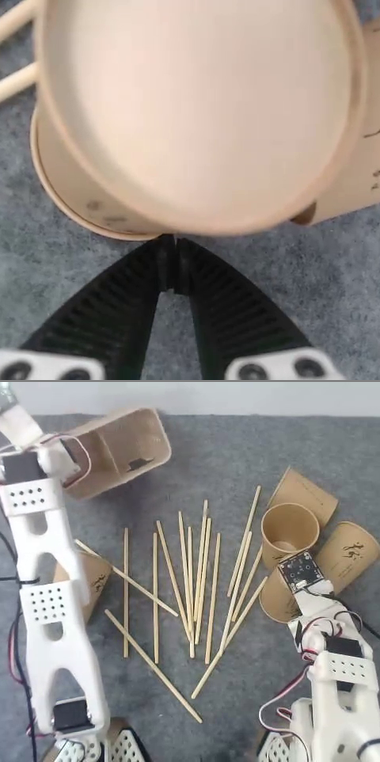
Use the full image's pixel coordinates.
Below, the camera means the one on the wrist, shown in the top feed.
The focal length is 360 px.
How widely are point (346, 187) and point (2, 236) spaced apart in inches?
4.42

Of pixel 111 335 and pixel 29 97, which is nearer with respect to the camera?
pixel 111 335

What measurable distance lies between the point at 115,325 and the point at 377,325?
13.6 centimetres

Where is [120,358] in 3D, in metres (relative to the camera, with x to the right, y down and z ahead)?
(-0.015, 0.037, 0.078)

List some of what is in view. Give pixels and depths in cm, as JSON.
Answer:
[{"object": "paper cup", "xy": [194, 103], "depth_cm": 6.0}]

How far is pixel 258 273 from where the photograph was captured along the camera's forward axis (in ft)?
0.49

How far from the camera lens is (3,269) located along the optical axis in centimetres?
12.3

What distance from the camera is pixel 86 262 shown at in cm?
13.0

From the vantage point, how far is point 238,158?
61mm

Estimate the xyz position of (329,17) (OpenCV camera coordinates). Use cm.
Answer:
(2.6, -3.2, 6.6)

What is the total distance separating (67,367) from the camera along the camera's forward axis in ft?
0.24

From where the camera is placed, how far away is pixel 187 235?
0.14m

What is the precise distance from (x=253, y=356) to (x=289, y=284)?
0.261 feet

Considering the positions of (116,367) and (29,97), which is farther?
(29,97)

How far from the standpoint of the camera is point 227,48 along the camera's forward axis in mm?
61

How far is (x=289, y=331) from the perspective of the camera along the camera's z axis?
0.09 metres

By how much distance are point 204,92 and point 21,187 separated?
9.0 centimetres

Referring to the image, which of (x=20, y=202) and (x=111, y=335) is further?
(x=20, y=202)
